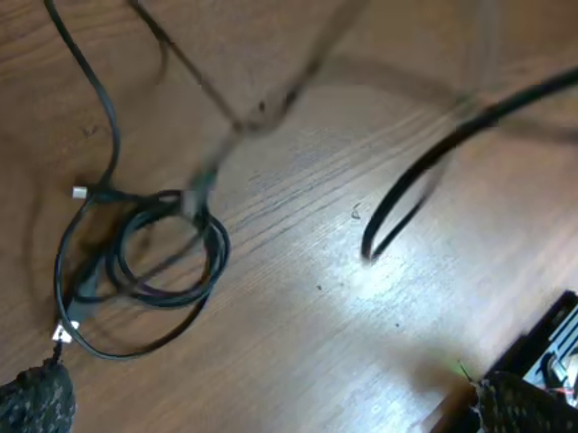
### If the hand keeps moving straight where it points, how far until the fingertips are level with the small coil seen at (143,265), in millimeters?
175

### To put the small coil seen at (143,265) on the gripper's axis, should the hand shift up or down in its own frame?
down

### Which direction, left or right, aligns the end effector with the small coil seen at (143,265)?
left

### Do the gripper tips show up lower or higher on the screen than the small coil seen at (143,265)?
lower

